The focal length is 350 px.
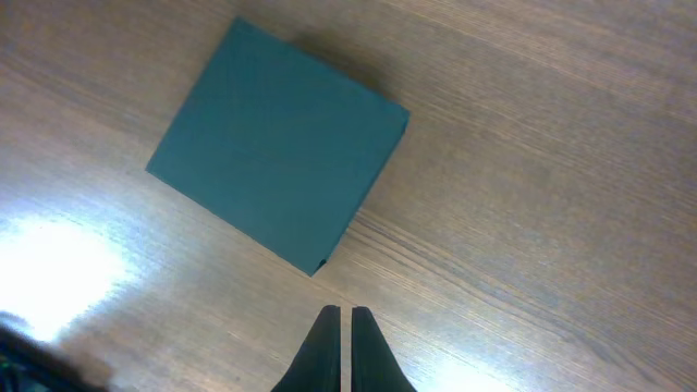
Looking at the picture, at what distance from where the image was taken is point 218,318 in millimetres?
431

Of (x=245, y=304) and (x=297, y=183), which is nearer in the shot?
(x=297, y=183)

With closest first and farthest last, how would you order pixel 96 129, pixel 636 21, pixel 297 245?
pixel 297 245 < pixel 636 21 < pixel 96 129

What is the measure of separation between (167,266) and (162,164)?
151 mm

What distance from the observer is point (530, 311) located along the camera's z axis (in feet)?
1.291

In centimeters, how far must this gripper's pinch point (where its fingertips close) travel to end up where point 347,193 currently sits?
24.3

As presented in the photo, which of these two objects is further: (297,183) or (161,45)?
(161,45)

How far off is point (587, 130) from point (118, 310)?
1.987ft

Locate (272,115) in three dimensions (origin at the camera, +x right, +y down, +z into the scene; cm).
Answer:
(-7.1, -7.7, 34.6)

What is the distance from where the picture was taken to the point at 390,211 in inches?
16.31

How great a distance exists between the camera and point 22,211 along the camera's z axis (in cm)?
46.5

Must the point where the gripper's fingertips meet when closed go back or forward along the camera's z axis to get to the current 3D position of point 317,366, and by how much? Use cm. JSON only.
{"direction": "back", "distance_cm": 3.2}

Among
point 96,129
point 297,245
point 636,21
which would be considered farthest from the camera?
point 96,129

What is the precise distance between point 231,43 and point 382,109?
0.168 meters

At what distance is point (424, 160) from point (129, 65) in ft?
1.305

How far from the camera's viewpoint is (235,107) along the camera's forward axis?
351 mm

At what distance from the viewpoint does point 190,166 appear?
0.354 metres

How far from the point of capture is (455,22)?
415mm

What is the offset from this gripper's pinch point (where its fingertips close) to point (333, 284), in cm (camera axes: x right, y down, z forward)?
(-1.3, 7.1, 32.3)

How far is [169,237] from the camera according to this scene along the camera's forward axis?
0.441 metres

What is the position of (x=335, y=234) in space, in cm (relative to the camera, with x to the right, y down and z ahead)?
(-0.9, 3.8, 33.6)

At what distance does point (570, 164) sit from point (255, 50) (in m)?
0.363

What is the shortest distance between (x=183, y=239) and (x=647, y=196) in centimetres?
54.0

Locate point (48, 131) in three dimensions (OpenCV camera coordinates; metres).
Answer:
(-0.395, -0.085, 0.465)

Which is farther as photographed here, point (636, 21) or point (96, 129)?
point (96, 129)

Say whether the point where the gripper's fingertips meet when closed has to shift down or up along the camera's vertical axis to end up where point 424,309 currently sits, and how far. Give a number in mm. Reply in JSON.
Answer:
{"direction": "down", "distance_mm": 97}

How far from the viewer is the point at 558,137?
39.8 cm
